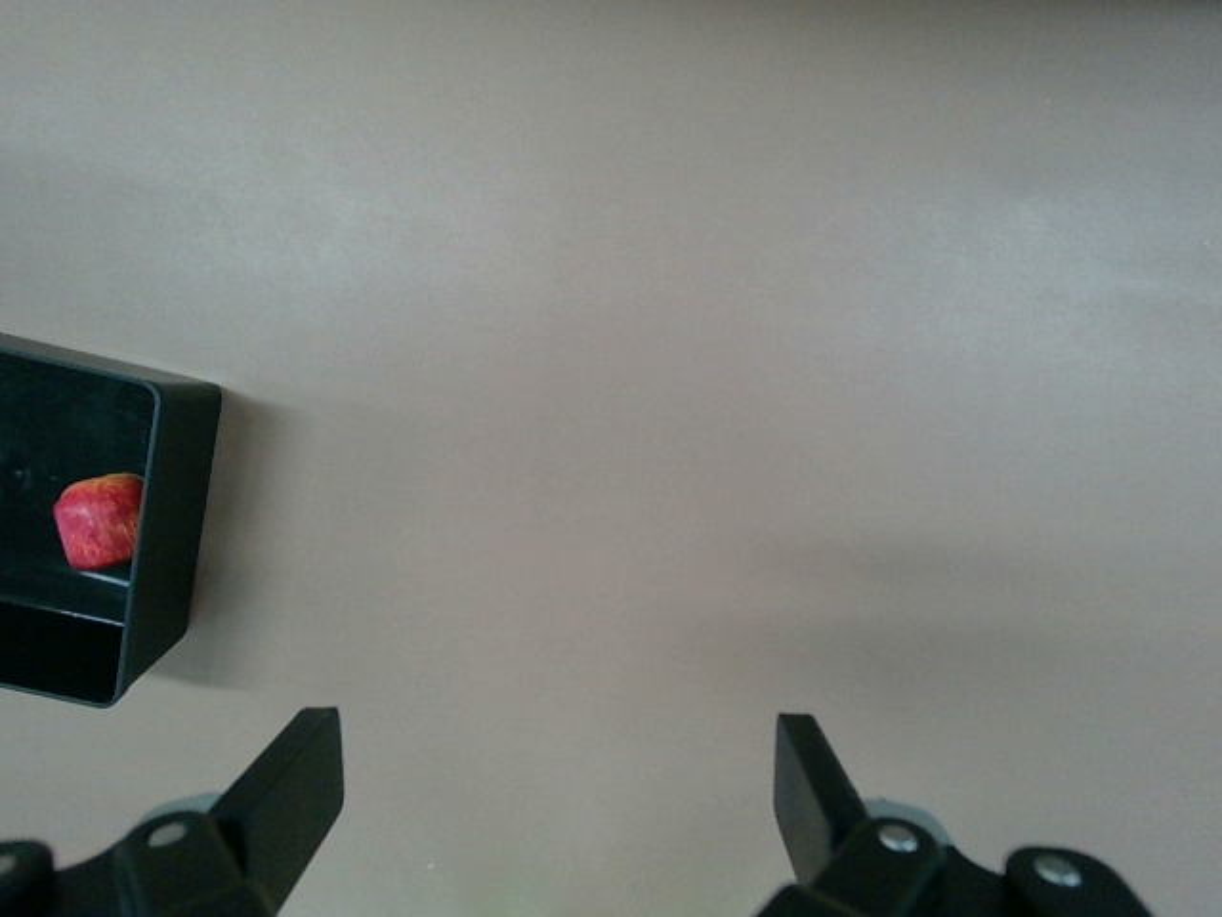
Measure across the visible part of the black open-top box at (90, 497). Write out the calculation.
True span ≈ 24.5 cm
Edges: (61, 696), (111, 361)
Span in the image = √((111 - 61)² + (696 - 361)²) = 339 px
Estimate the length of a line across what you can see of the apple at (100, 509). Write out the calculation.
True span ≈ 6.5 cm
Edges: (93, 477), (114, 563)
Span in the image = √((114 - 93)² + (563 - 477)²) = 89 px
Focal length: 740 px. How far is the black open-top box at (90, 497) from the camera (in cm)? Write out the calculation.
Distance from the camera = focal length · true span / span in the image = 740 · 24.5 / 339 = 53.5 cm
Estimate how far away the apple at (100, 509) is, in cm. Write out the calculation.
Distance from the camera = focal length · true span / span in the image = 740 · 6.5 / 89 = 54.0 cm
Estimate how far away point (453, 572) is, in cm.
61.7
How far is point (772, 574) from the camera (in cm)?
61.8
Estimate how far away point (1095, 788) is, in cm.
65.1
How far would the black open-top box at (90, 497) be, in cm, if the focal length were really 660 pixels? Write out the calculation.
Distance from the camera = focal length · true span / span in the image = 660 · 24.5 / 339 = 47.7 cm
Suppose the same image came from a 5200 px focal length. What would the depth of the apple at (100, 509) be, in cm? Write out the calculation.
Distance from the camera = focal length · true span / span in the image = 5200 · 6.5 / 89 = 379.8 cm
